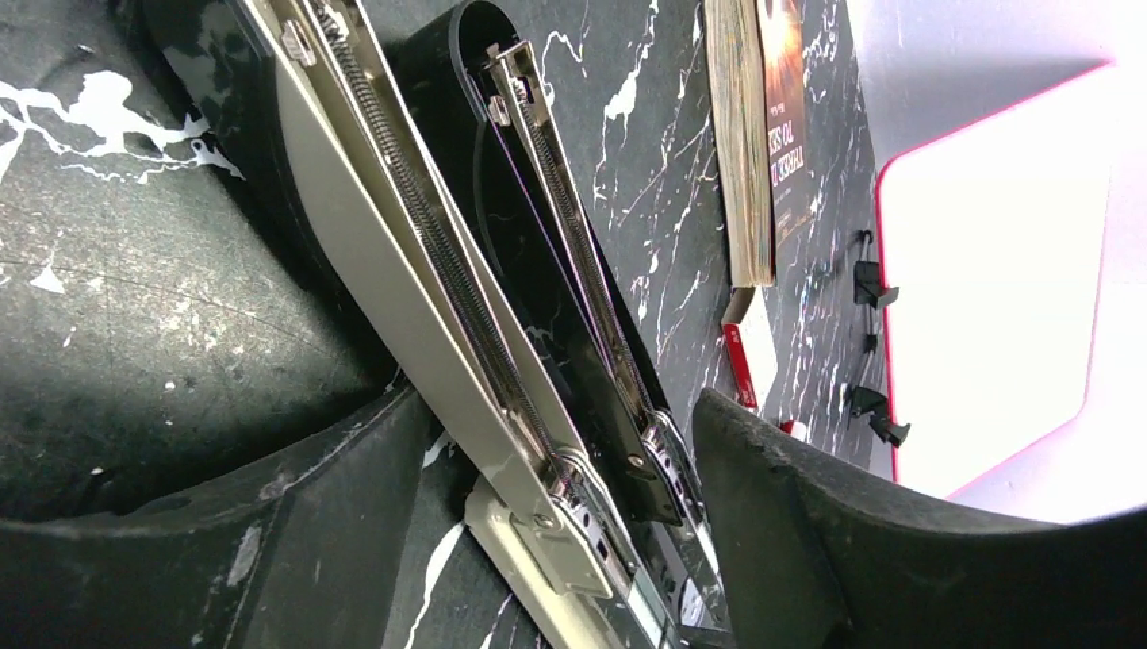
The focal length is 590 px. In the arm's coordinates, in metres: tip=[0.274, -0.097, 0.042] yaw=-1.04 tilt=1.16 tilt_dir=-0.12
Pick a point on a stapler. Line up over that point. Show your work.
Stapler: pixel (406, 271)
Where the gripper would land: (551, 399)
Error right in the picture ~ -0.045 m
Error up in the picture ~ 0.031 m
Picture right, in the arm's axes = (cos(yaw), sin(yaw)) = (cos(-1.04), sin(-1.04)) = (0.506, -0.862)
Picture up, in the arm's axes = (-sin(yaw), cos(yaw)) = (0.862, 0.506)
Move = error right * picture right + error up * picture up = -0.045 * (0.506, -0.862) + 0.031 * (0.862, 0.506) = (0.004, 0.054) m
New position = tip + move = (0.274, -0.097) + (0.004, 0.054) = (0.278, -0.043) m
Distance to move = sqrt(0.004**2 + 0.054**2) = 0.054 m
Lined up to begin with (within 0.02 m)? 0.054 >= 0.02, so no
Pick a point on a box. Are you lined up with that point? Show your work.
Box: pixel (748, 358)
Where the gripper would land: (551, 399)
Error right in the picture ~ 0.205 m
Error up in the picture ~ -0.008 m (measured parallel to the ground, though from here the point appears above the landing spot)
Picture right, in the arm's axes = (cos(yaw), sin(yaw)) = (cos(-1.04), sin(-1.04)) = (0.506, -0.862)
Picture up, in the arm's axes = (-sin(yaw), cos(yaw)) = (0.862, 0.506)
Move = error right * picture right + error up * picture up = 0.205 * (0.506, -0.862) + (-0.008) * (0.862, 0.506) = (0.097, -0.181) m
New position = tip + move = (0.274, -0.097) + (0.097, -0.181) = (0.371, -0.278) m
Distance to move = sqrt(0.097**2 + (-0.181)**2) = 0.205 m
Lined up (within 0.02 m)? 0.205 >= 0.02, so no
